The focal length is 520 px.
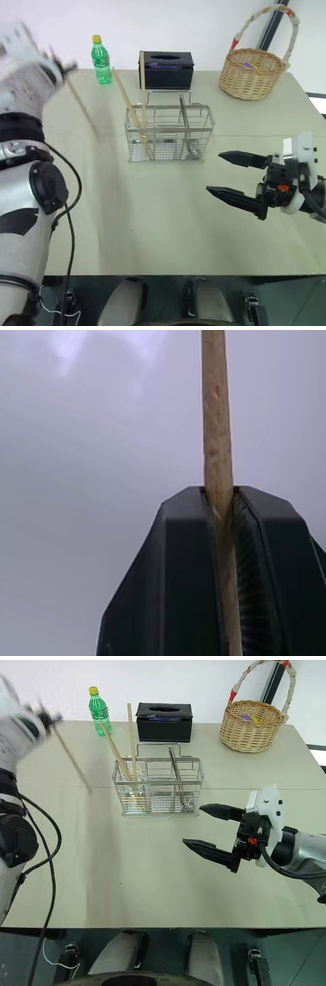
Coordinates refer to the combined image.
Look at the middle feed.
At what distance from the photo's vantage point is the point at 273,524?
78 millimetres

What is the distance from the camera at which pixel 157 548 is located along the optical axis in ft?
0.247

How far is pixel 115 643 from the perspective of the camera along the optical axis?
0.066 metres

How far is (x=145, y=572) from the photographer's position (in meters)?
0.073

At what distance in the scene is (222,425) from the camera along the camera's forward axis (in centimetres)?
10.3

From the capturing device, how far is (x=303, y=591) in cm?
6.9

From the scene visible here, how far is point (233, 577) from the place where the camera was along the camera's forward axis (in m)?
0.090

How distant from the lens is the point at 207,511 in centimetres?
8.8

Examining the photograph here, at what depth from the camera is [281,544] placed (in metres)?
0.075

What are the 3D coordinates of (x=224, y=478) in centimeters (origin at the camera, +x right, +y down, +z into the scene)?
(1.1, -0.3, 9.7)
